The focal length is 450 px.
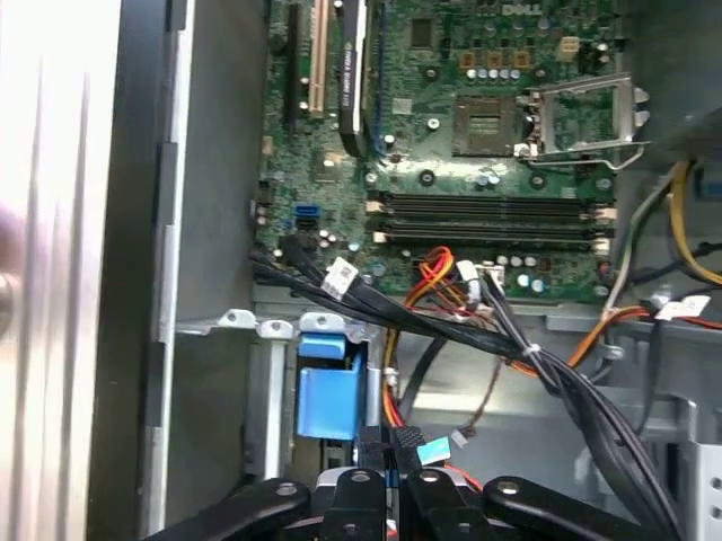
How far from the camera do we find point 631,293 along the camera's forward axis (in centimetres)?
30.0

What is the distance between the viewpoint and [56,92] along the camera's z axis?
0.362m

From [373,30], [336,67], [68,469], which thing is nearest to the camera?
[373,30]

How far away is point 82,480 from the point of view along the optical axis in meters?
0.349

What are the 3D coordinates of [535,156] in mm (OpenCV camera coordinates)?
(120, -81, 302)

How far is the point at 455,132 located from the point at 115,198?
22.6 cm

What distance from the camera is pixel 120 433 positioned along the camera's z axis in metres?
0.162

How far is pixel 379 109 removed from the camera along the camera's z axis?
0.316m

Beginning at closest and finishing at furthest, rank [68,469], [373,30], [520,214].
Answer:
[373,30] < [520,214] < [68,469]

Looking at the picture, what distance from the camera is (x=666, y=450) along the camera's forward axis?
0.290 metres

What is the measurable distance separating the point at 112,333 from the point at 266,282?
0.160 meters

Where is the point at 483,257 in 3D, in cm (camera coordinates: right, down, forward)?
(8.4, -1.2, 29.9)

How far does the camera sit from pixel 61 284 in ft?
1.173

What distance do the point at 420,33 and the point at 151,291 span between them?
10.41 inches

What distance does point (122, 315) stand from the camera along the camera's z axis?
0.164 metres

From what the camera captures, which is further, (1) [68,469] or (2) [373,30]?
(1) [68,469]

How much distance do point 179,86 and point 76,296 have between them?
0.257 metres

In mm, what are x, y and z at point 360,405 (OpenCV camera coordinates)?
(1, 51, 177)

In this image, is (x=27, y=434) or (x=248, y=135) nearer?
(x=248, y=135)

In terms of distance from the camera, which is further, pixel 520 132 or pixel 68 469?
pixel 68 469

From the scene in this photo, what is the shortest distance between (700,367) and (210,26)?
0.290 m

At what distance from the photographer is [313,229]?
315 millimetres

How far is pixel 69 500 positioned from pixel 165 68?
350 millimetres
